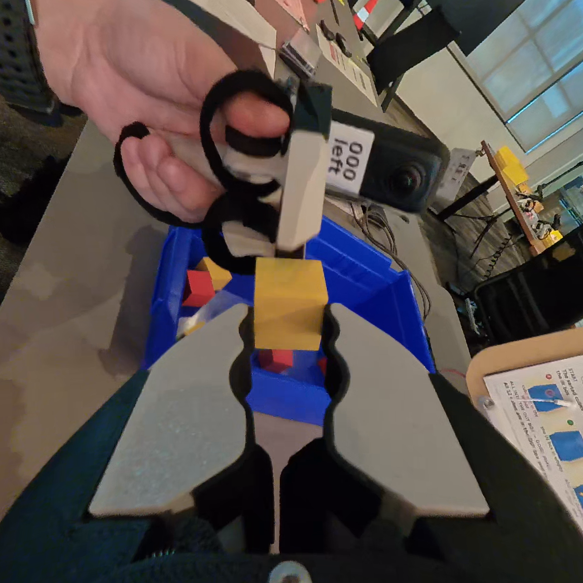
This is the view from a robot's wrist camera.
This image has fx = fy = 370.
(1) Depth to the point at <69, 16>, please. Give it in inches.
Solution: 7.8
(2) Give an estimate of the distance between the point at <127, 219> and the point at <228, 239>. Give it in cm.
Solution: 22.5
